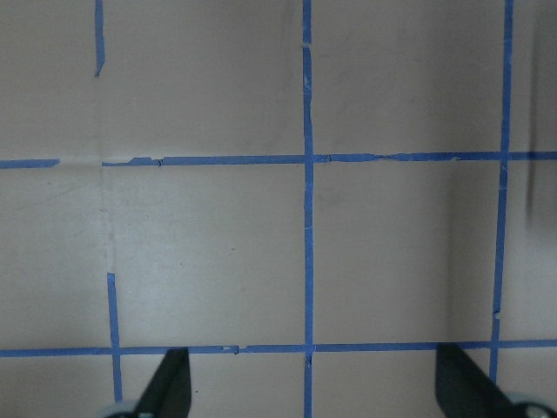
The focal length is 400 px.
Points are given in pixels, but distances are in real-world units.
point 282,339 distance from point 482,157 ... 0.334 meters
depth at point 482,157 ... 0.487 meters
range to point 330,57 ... 0.473 meters
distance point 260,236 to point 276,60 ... 0.211 meters
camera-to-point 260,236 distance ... 0.495 meters
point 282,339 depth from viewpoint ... 0.510 meters
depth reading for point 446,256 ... 0.500 meters
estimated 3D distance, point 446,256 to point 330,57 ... 0.281 meters
